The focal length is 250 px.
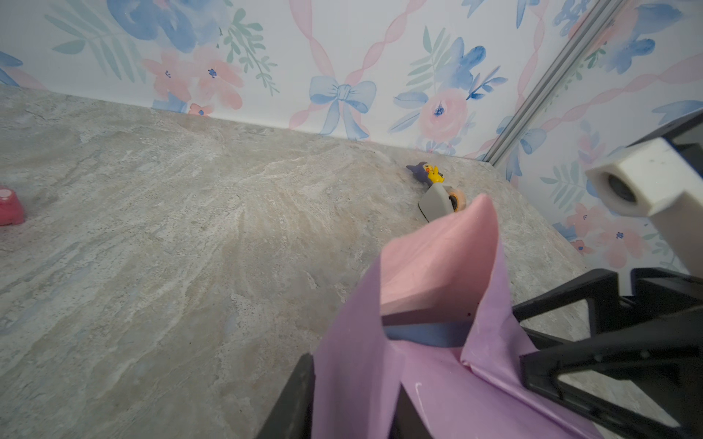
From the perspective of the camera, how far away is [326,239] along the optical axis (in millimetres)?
332

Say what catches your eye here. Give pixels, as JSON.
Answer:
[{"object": "gift box", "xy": [426, 334]}]

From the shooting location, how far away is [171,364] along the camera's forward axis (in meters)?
0.20

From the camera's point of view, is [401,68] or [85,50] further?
[401,68]

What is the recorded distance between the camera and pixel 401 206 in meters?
0.44

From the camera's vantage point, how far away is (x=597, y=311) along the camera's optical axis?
6.54 inches

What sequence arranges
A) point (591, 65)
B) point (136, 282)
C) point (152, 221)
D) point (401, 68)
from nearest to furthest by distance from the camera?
1. point (136, 282)
2. point (152, 221)
3. point (401, 68)
4. point (591, 65)

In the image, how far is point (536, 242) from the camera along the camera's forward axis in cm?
50.5

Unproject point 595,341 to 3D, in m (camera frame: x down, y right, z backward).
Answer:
(0.052, 0.120, -0.118)

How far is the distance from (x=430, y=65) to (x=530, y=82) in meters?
0.31

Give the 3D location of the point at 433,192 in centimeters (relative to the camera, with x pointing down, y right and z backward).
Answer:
(-5.3, 15.2, -42.8)

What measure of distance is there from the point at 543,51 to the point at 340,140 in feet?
1.73

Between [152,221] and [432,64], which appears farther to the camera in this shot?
[432,64]

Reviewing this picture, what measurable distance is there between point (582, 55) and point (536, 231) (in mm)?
409

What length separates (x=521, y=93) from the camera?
64.4 centimetres

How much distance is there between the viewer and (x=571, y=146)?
594 millimetres

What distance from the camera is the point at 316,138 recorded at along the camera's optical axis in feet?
1.64

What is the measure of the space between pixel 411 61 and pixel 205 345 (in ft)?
1.88
